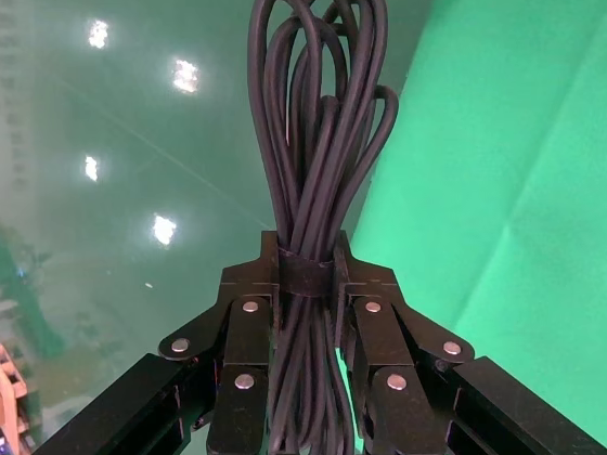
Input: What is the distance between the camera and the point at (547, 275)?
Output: around 338 mm
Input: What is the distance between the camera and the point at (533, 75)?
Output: around 318 mm
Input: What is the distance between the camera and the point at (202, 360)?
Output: around 105 mm
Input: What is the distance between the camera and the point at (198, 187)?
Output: around 575 mm
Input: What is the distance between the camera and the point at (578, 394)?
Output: around 342 mm
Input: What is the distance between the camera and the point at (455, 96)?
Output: around 352 mm
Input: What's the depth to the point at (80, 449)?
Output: around 76 mm
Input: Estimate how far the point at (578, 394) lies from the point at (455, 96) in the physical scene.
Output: around 232 mm
